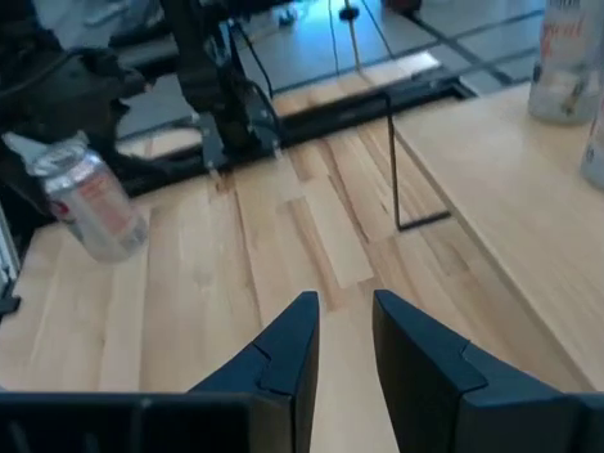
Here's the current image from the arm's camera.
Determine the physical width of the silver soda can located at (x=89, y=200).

About 2.5 inches

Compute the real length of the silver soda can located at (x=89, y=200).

About 5.2 inches

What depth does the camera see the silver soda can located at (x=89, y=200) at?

About 15.1 inches

